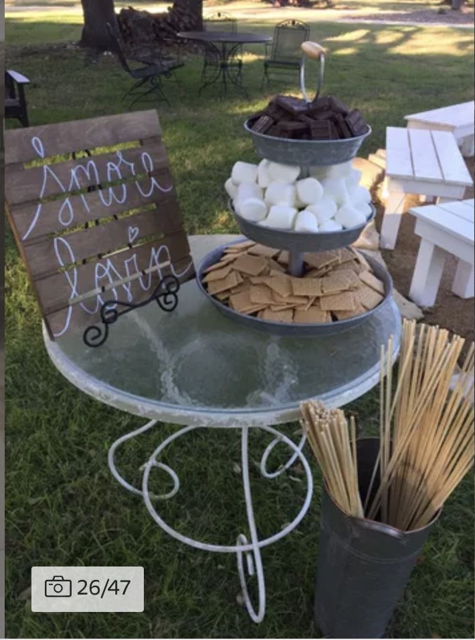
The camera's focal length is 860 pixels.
> Based on this photo, what's the distance between the scrolled metal stand at [244, 540] and the graham cracker at [338, 302]?
0.61 meters
> How long do you think the pile of marshmallows at [299, 196] is?
0.26 meters
> The scrolled metal stand at [244, 540]: how wide?
0.41 meters
> How much length does the graham cracker at [338, 302] have?
0.07 meters
> From end to end, how long is the pile of graham crackers at [291, 294]?
0.35 meters
